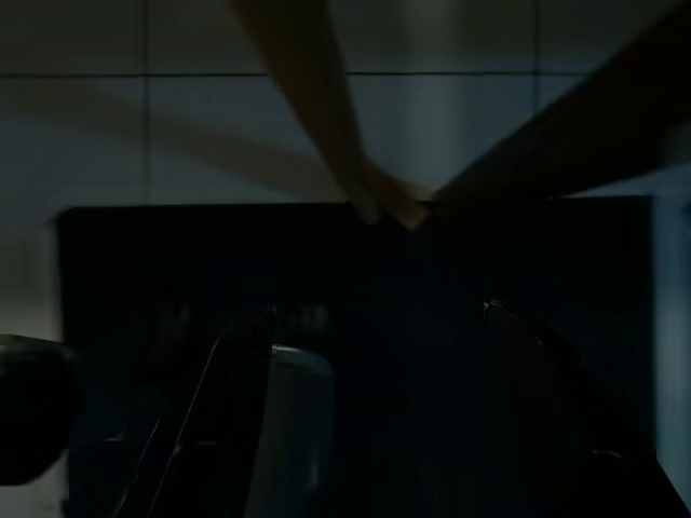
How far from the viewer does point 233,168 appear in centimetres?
63.4

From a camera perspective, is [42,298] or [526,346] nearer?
[526,346]

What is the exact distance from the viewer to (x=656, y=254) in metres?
0.629

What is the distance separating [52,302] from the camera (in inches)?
25.20

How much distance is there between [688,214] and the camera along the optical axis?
0.630 metres

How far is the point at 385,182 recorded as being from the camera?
2.082 feet

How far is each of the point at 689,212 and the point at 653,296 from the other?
5.21 inches

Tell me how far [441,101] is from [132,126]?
1.502ft

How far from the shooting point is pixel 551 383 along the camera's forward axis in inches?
3.09

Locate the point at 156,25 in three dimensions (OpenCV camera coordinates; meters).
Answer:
(-0.290, -0.350, 0.668)

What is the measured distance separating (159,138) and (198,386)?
0.651m

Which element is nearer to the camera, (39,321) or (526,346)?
(526,346)

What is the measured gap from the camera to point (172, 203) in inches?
24.85

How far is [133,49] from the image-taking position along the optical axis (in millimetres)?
664

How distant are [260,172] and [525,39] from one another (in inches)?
17.28

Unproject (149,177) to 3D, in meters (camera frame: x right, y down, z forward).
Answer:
(-0.285, -0.111, 0.636)

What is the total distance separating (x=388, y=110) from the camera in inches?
25.09

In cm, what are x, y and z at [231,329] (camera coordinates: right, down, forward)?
(-2.3, 1.6, 8.9)

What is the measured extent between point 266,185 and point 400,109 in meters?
0.223

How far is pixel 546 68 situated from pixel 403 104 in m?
0.223
